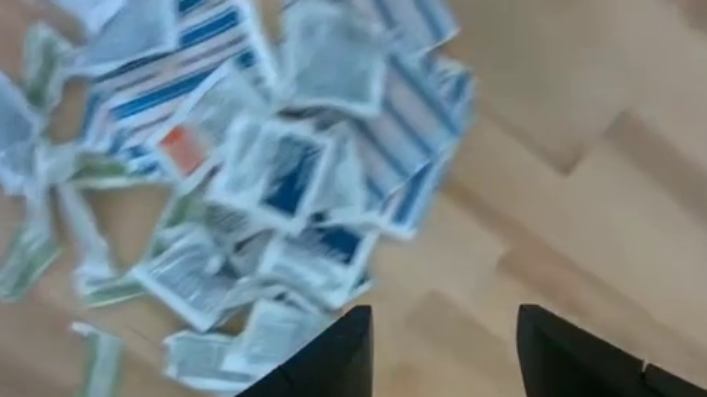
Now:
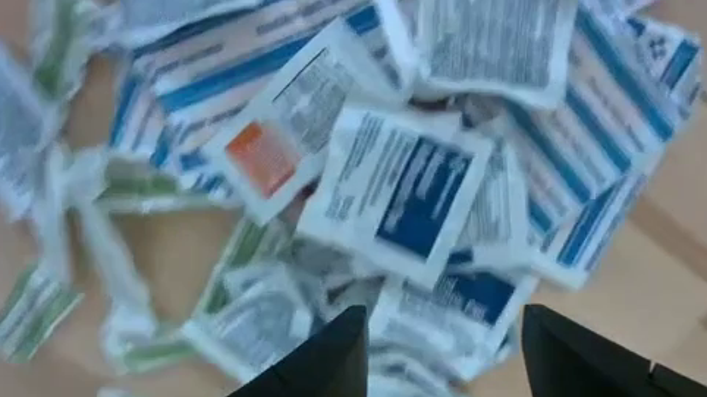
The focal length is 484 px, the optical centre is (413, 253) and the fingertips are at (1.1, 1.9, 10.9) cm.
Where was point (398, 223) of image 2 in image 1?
[275, 193]
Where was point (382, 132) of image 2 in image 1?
[261, 132]
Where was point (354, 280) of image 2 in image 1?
[253, 236]
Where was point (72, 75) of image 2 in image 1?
[53, 93]
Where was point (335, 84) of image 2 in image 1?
[229, 101]
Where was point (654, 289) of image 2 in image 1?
[462, 241]
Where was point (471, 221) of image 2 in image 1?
[327, 192]
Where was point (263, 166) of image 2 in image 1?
[184, 155]
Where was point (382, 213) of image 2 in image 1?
[263, 186]
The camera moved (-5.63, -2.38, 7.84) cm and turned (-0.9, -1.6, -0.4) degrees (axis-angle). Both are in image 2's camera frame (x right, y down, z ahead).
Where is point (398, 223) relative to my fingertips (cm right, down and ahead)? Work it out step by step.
Match in image 1: (275, 193)
Lens distortion: small
Corrected for the turn = (275, 193) rotated by (0.9, 1.6, 0.4) degrees = (290, 185)
Shift in x = 290 - 398 = -108 px
Pixels from centre = 290 - 413 = -123 px
Depth = (focal length · move right - pixels from centre · move ahead) / shift = (484 · (-5.63) - (-123) · 7.84) / (-108) = (-2724.92 - (-964.32)) / (-108) = -1760.6 / (-108) = 16.3 cm
Right of the camera = (x - centre x) · depth / focal length = (398 - 413) · 16.3 / 484 = -0.5 cm
Down from the camera = (y - centre y) · depth / focal length = (223 - 253) · 16.3 / 484 = -1.0 cm
Offset = (right, down, depth) - fingertips = (-0.5, -1.0, 16.3) - (1.1, 1.9, 10.9) = (-1.6, -2.9, 5.4) cm
Between the fingers? no
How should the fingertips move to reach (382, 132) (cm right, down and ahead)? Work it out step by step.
Match in image 1: (261, 132)
Lens distortion: small
Corrected for the turn = (261, 132) rotated by (0.9, 1.6, 0.4) degrees = (276, 124)
Shift in x = 276 - 382 = -106 px
Pixels from centre = 276 - 413 = -137 px
Depth = (focal length · move right - pixels from centre · move ahead) / shift = (484 · (-5.63) - (-137) · 7.84) / (-106) = (-2724.92 - (-1074.08)) / (-106) = -1650.84 / (-106) = 15.6 cm
Right of the camera = (x - centre x) · depth / focal length = (382 - 413) · 15.6 / 484 = -1.0 cm
Down from the camera = (y - centre y) · depth / focal length = (132 - 253) · 15.6 / 484 = -3.9 cm
Offset = (right, down, depth) - fingertips = (-1.0, -3.9, 15.6) - (1.1, 1.9, 10.9) = (-2.1, -5.8, 4.7) cm
Between the fingers? no
